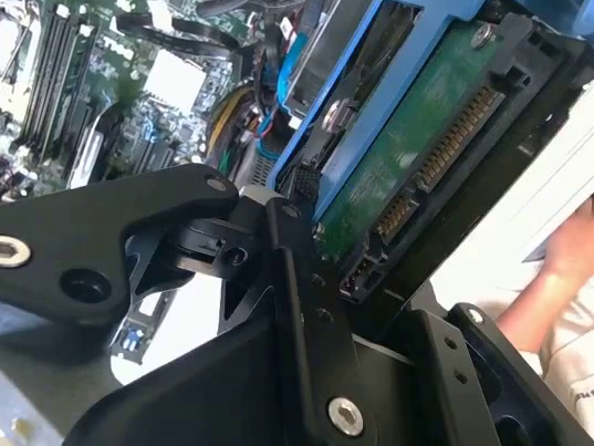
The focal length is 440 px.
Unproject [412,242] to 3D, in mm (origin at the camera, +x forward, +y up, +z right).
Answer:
(99, -5, 26)

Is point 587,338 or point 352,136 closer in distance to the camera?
point 352,136

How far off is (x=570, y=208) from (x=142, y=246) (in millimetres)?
531

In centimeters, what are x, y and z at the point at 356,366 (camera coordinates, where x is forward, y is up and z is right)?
(7.4, -2.4, 1.0)

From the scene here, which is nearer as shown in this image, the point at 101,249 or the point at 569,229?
the point at 101,249

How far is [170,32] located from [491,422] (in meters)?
0.291

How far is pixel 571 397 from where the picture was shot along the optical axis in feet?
1.960

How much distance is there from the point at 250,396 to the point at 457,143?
64 millimetres

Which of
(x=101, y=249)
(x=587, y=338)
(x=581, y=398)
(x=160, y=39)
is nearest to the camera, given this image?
(x=101, y=249)

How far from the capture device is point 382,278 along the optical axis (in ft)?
0.343

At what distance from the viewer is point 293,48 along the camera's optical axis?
30.9 cm

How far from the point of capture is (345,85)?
0.523 ft

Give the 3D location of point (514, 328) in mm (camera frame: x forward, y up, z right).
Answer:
(646, -160, 331)

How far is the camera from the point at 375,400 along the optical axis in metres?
0.079

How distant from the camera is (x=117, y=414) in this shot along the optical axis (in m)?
0.057

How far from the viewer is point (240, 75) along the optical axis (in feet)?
0.727

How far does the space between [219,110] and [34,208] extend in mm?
284

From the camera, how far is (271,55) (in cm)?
29.5

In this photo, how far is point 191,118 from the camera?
1.389 ft

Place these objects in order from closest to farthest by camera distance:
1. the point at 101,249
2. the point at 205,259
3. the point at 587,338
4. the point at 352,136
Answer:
1. the point at 101,249
2. the point at 205,259
3. the point at 352,136
4. the point at 587,338

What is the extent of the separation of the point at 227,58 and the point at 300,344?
7.50 inches

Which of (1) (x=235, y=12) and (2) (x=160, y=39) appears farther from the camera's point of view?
(1) (x=235, y=12)

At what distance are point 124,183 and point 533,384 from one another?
101 millimetres
